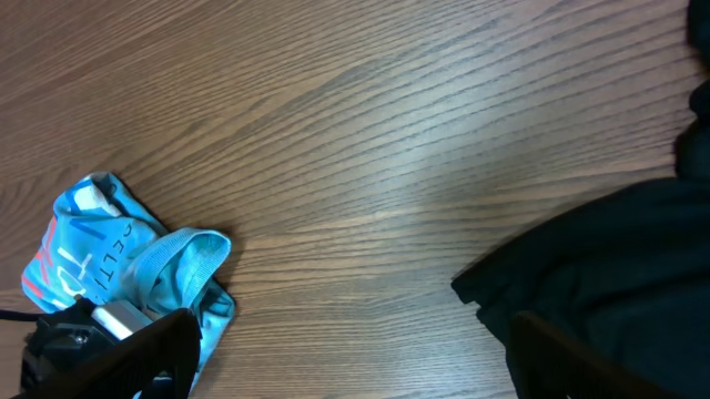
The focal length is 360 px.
Relative to the camera, the spot at <540, 298> sits at a depth of 26.5 centimeters.
How much farther the spot at <99, 175> is than the spot at <439, 283> from the camera: 7.0 centimeters.
Between the spot at <128, 357> and the spot at <133, 176>, the greater distance from the camera belongs to the spot at <133, 176>.
The segment joining the spot at <439, 283> and the spot at <637, 141> has a length of 17.1 centimeters.
